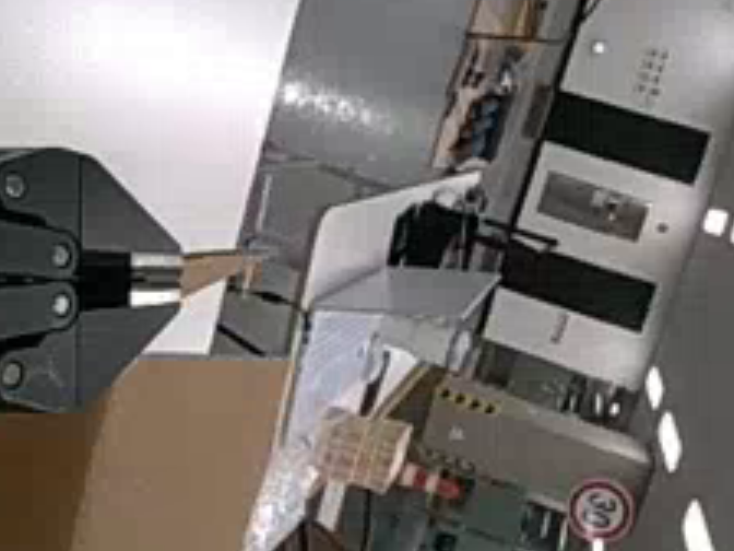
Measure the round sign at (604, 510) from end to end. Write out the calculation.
True size ≈ 42.9 cm
Endpoints: (571, 510), (634, 510)
Size in pixels = 634 − 571 = 63 px
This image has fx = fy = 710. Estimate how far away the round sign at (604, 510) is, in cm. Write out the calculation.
Depth = focal length × true size / size in pixels = 710 × 42.9 / 63 = 483.5 cm
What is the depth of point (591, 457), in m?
8.21
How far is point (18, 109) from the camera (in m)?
0.34
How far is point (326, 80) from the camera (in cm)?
277.4
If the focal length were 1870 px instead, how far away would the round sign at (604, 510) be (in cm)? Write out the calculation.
Depth = focal length × true size / size in pixels = 1870 × 42.9 / 63 = 1273.4 cm
